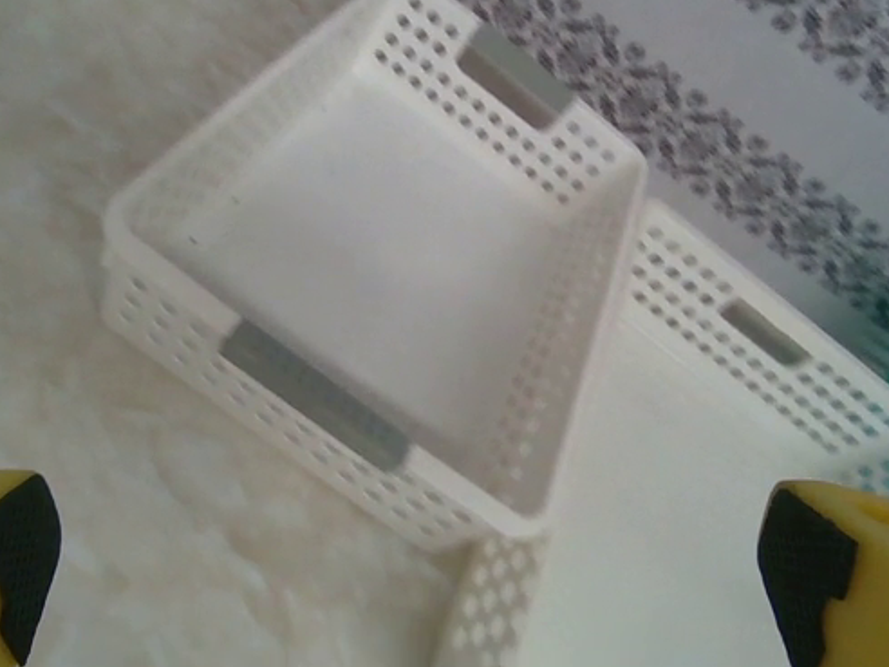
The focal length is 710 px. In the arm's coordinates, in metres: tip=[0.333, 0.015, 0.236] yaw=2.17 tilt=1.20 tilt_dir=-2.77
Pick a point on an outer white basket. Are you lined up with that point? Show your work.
Outer white basket: pixel (380, 282)
Where the gripper would land if it went straight down: below the image
Error right in the image ≈ 0.105 m
Error up in the image ≈ 0.213 m
Image right, in the arm's axes = (cos(yaw), sin(yaw)) = (cos(2.17), sin(2.17)) = (-0.564, 0.826)
Image up, in the arm's axes = (-sin(yaw), cos(yaw)) = (-0.826, -0.564)
Move = error right × image right + error up × image up = 0.105 × (-0.564, 0.826) + 0.213 × (-0.826, -0.564) = (-0.235, -0.033) m
Target = tip + move = (0.333, 0.015) + (-0.235, -0.033) = (0.098, -0.018) m
Distance to move = √((-0.235)² + (-0.033)²) = 0.237 m
Lined up (within 0.02 m)? 0.237 ≥ 0.02, so no
